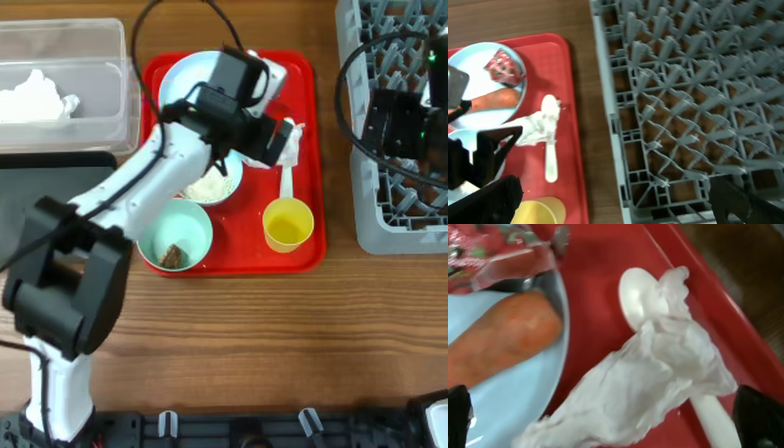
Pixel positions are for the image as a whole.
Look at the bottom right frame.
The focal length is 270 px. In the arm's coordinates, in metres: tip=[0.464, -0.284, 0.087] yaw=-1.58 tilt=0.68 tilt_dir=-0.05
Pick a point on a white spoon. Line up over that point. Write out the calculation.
White spoon: at (639, 302)
Going straight down, the gripper lands at: (599, 388)
Offset right in the picture ≈ 0.026 m
Offset up in the picture ≈ 0.053 m
Picture right, in the arm's axes = (cos(yaw), sin(yaw)) = (cos(-1.58), sin(-1.58)) = (-0.009, -1.000)
Picture up, in the arm's axes = (-sin(yaw), cos(yaw)) = (1.000, -0.009)
Move = offset right × picture right + offset up × picture up = 0.026 × (-0.009, -1.000) + 0.053 × (1.000, -0.009) = (0.053, -0.026) m
New position = tip + move = (0.464, -0.284) + (0.053, -0.026) = (0.517, -0.310) m
Length of the move = √(0.053² + (-0.026)²) = 0.059 m
Already lined up (within 0.02 m)? 0.059 ≥ 0.02, so no
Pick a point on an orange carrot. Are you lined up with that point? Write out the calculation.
Orange carrot: at (479, 352)
Going straight down, the gripper lands at: (599, 388)
Offset right in the picture ≈ -0.063 m
Offset up in the picture ≈ 0.017 m
Picture right, in the arm's axes = (cos(yaw), sin(yaw)) = (cos(-1.58), sin(-1.58)) = (-0.009, -1.000)
Picture up, in the arm's axes = (-sin(yaw), cos(yaw)) = (1.000, -0.009)
Move = offset right × picture right + offset up × picture up = -0.063 × (-0.009, -1.000) + 0.017 × (1.000, -0.009) = (0.018, 0.063) m
New position = tip + move = (0.464, -0.284) + (0.018, 0.063) = (0.482, -0.221) m
Length of the move = √(0.018² + 0.063²) = 0.066 m
Lined up (within 0.02 m)? 0.066 ≥ 0.02, so no
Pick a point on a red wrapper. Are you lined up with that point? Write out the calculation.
Red wrapper: at (461, 247)
Going straight down, the gripper lands at: (599, 388)
Offset right in the picture ≈ -0.091 m
Offset up in the picture ≈ 0.086 m
Picture right, in the arm's axes = (cos(yaw), sin(yaw)) = (cos(-1.58), sin(-1.58)) = (-0.009, -1.000)
Picture up, in the arm's axes = (-sin(yaw), cos(yaw)) = (1.000, -0.009)
Move = offset right × picture right + offset up × picture up = -0.091 × (-0.009, -1.000) + 0.086 × (1.000, -0.009) = (0.087, 0.090) m
New position = tip + move = (0.464, -0.284) + (0.087, 0.090) = (0.551, -0.194) m
Length of the move = √(0.087² + 0.090²) = 0.125 m
Lined up (within 0.02 m)? 0.125 ≥ 0.02, so no
